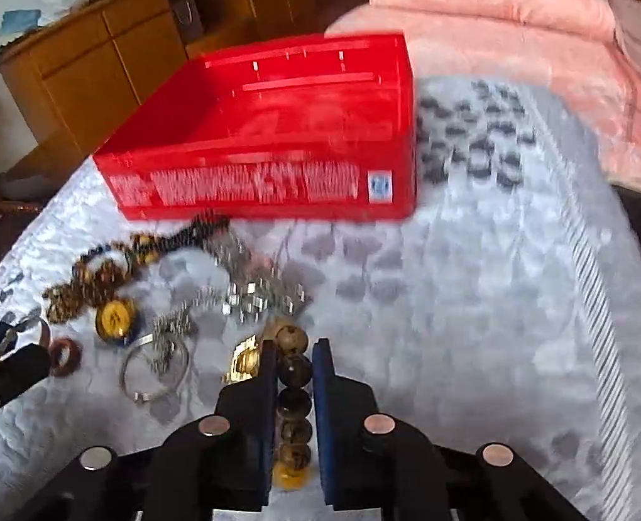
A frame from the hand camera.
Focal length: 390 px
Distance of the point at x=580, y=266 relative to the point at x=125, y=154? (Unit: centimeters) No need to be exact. 33 centimeters
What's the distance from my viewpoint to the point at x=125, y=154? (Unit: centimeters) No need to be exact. 25 centimeters
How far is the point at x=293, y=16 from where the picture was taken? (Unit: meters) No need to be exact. 2.35 meters
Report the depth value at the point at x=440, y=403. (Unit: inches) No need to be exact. 7 inches
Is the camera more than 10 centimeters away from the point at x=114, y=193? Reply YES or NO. YES
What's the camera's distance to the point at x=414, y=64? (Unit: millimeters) 698 millimeters
